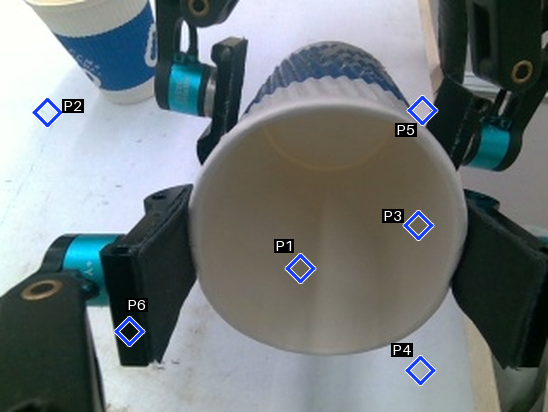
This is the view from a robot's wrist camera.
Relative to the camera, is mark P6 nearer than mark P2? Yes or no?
Yes.
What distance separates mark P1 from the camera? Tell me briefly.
Mark P1 appears at a camera distance of 4.7 inches.
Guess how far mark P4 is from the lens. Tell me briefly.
The depth of mark P4 is 7.3 inches.
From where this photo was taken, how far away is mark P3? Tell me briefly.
From where the picture was taken, mark P3 is about 3.9 inches away.
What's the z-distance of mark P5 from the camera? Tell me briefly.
Mark P5 has a depth from the camera of 11.0 inches.
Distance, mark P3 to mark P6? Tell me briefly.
Straight-line distance, mark P3 to mark P6: 2.9 inches.
